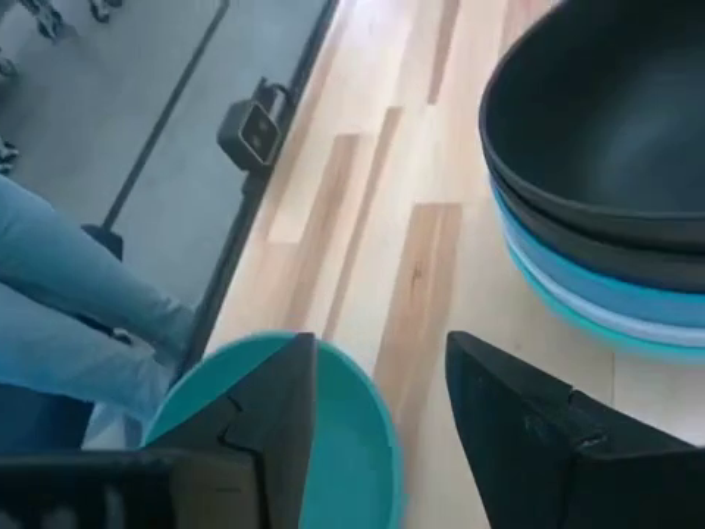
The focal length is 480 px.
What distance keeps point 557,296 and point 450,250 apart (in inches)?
5.13

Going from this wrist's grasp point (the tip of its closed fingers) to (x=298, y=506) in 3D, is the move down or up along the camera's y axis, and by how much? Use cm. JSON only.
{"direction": "down", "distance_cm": 2.4}

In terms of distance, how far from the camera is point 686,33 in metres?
0.218

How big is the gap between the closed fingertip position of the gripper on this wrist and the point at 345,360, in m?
0.133

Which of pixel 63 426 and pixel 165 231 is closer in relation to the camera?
pixel 63 426

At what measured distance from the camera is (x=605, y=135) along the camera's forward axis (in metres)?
0.238

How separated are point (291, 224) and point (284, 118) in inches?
4.64

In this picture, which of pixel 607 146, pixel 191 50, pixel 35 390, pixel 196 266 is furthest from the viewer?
pixel 191 50

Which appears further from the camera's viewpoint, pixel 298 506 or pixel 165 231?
pixel 165 231

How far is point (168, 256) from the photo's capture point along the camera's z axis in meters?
1.643

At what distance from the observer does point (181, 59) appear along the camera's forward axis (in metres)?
2.296

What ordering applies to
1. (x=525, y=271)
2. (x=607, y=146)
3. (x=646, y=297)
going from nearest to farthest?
(x=646, y=297), (x=525, y=271), (x=607, y=146)

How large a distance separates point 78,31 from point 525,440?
3.729 metres

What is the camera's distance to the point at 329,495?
271mm

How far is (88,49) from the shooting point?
2789 mm

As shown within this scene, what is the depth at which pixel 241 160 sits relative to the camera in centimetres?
41.5

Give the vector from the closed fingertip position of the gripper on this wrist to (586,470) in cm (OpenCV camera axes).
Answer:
(2.1, 0.6, -5.2)

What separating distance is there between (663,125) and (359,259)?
197 mm

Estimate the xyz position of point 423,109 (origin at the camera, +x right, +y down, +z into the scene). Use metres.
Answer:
(0.059, -0.129, 0.400)

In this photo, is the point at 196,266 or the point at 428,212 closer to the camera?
the point at 428,212

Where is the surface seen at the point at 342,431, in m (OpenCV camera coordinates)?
(-0.006, 0.099, 0.283)

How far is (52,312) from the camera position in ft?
2.500

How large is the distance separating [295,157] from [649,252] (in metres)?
0.327

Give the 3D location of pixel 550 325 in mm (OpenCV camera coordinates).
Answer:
(114, 35, 280)

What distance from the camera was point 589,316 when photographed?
190 mm

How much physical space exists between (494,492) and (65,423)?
96.8 cm

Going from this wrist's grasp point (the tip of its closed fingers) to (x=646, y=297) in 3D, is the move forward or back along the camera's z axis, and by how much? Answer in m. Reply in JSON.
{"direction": "forward", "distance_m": 0.055}
